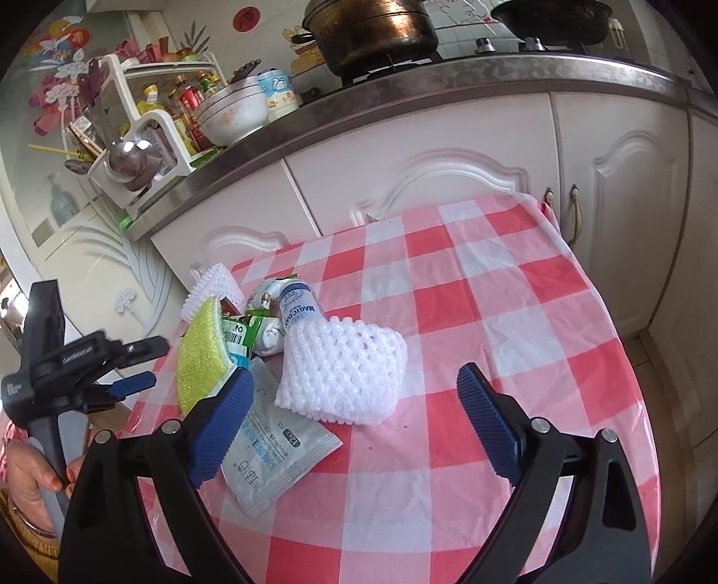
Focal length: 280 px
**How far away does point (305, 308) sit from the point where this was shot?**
The depth is 24.7 cm.

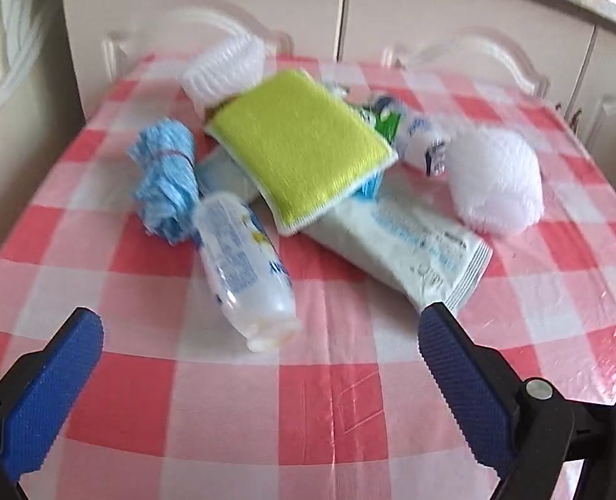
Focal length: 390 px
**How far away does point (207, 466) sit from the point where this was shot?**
The depth is 16.5 cm.

